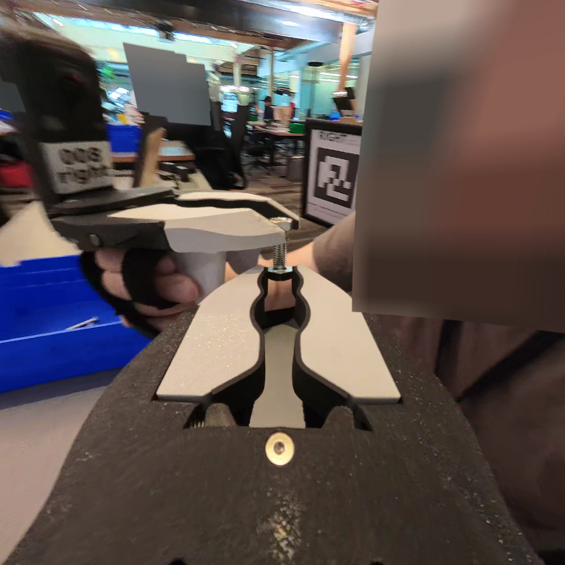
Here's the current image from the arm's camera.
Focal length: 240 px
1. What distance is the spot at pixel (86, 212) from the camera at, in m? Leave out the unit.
0.135
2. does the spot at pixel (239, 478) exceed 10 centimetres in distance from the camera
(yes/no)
No.
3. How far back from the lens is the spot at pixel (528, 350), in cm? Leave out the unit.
22.2
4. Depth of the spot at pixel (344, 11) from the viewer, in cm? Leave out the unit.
486.0
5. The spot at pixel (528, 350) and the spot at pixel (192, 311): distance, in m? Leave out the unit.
0.301
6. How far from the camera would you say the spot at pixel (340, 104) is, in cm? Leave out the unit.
260.0
